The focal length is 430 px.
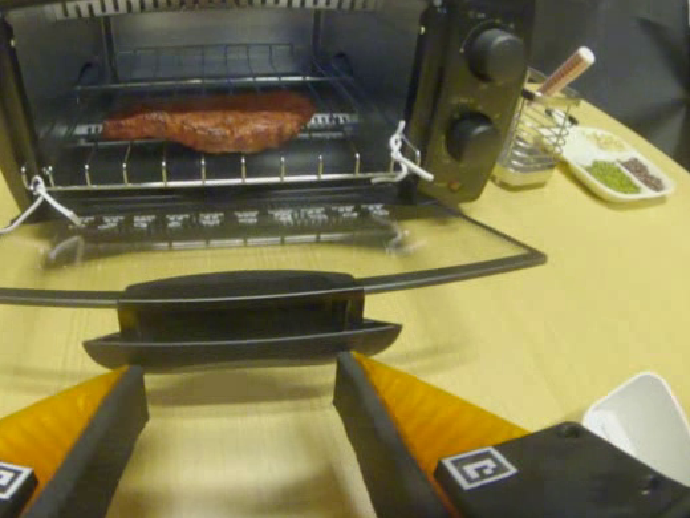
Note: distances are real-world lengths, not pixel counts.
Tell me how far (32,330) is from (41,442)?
15.9cm

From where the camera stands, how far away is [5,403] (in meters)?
0.160

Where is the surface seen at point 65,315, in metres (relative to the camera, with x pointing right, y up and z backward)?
(-0.161, -0.046, -0.212)

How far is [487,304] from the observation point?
0.272 m

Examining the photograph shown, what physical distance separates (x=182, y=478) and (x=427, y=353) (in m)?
0.147

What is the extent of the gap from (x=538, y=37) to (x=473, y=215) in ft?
1.863

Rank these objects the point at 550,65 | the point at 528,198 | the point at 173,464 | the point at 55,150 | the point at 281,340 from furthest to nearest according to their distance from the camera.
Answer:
the point at 550,65 → the point at 528,198 → the point at 55,150 → the point at 173,464 → the point at 281,340

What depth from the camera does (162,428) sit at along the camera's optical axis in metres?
0.176

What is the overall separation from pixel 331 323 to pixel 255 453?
0.285 feet

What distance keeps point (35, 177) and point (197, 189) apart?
116 mm

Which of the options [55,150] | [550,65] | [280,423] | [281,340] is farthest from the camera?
[550,65]

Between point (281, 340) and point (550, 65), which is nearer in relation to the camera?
point (281, 340)

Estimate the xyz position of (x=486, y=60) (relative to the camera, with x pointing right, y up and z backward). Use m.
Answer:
(0.097, 0.131, -0.230)

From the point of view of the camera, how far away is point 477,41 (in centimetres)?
22.5

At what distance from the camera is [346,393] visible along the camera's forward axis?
143 millimetres

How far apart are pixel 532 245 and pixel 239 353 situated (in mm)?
271

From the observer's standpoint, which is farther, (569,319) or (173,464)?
(569,319)

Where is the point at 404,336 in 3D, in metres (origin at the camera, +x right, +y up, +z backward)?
(0.036, -0.052, -0.246)

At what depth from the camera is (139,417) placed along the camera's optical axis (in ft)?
0.412

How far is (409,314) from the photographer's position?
0.258 metres

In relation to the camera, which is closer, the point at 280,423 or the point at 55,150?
the point at 280,423

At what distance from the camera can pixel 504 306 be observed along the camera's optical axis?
0.893 feet

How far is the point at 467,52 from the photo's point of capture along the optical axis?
23.2cm
